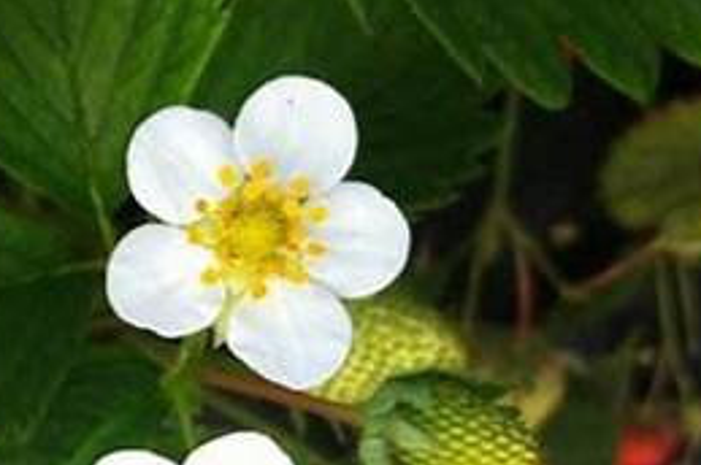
* **depth at the white strawberry flower at [255, 231]:** 321 millimeters
* **camera-to-unripe strawberry at [450, 447] distance:** 320 millimeters
* **pixel [139, 68] z distance from camera:** 336 millimeters
* **est. distance the white strawberry flower at [255, 231] to the unripe strawberry at [450, 447]:** 27 millimeters
* **pixel [439, 93] z distance from camera:** 369 millimeters
* **viewer distance to pixel [9, 258]:** 345 millimeters
* **range to pixel [675, 22]:** 346 millimeters
* **Distance (pixel [675, 22], pixel [139, 68]):** 55 millimeters
